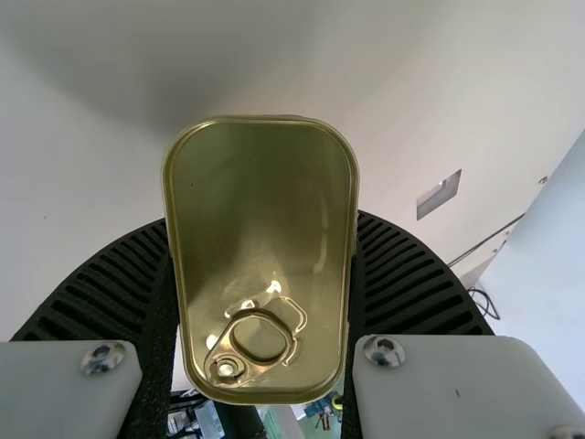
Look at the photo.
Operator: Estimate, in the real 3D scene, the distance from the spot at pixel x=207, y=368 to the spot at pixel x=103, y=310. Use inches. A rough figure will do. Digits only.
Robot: 2
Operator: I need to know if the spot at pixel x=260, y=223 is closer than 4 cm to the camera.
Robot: No.
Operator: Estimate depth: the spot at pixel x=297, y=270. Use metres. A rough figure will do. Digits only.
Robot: 0.11
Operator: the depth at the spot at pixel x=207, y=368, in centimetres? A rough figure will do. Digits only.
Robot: 12
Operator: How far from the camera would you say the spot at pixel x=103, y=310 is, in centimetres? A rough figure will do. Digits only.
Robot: 8
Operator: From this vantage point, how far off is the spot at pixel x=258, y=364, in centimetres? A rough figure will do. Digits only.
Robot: 12
